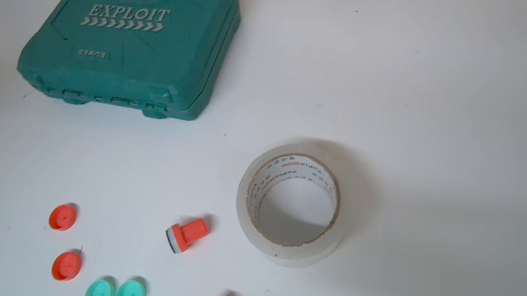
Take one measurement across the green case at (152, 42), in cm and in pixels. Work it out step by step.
Physical size ≈ 25.6 cm
Endpoints: (32, 36), (227, 47)
Apparent size = √((227 - 32)² + (47 - 36)²) = 195 px
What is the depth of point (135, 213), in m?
0.31
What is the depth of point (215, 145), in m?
0.33
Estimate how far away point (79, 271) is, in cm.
28.9
